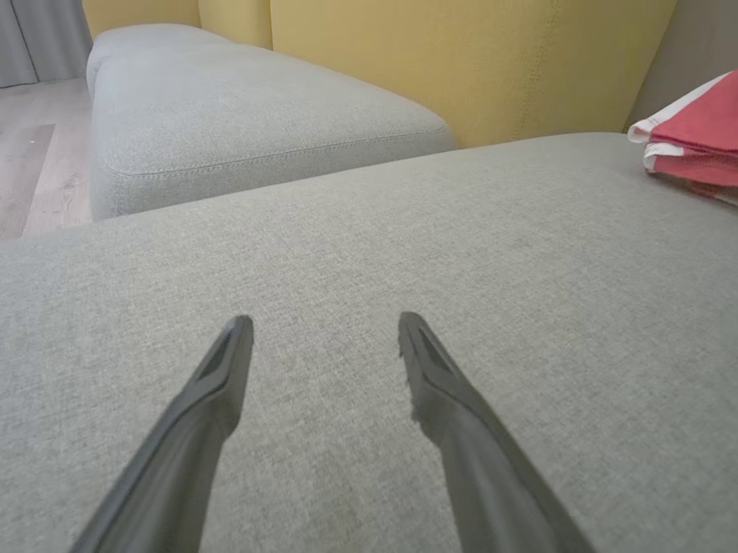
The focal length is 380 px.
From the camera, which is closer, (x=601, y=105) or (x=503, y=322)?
(x=503, y=322)

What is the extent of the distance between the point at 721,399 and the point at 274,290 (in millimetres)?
190

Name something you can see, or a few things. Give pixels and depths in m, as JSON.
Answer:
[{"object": "yellow backrest", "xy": [446, 53], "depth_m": 0.690}]

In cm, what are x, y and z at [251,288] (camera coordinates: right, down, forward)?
(-5.8, 0.6, 18.2)

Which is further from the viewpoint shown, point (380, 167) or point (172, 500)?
point (380, 167)

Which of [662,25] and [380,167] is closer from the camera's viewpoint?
[380,167]

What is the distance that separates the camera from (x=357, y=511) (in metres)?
0.106

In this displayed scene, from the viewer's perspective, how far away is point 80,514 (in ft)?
0.309

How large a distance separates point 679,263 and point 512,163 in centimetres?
17.7

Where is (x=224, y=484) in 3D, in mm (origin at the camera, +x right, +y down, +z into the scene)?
(-44, 64, 107)

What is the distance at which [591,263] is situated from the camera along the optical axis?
0.729 feet

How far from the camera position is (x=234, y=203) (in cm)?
28.3

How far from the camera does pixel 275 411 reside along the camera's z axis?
128mm

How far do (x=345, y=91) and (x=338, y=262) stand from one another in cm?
57.4

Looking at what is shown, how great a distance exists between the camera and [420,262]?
209 millimetres

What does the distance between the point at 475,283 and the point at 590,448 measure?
3.50 inches

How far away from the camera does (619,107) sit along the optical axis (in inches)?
27.73

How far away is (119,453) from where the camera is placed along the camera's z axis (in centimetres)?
10.9
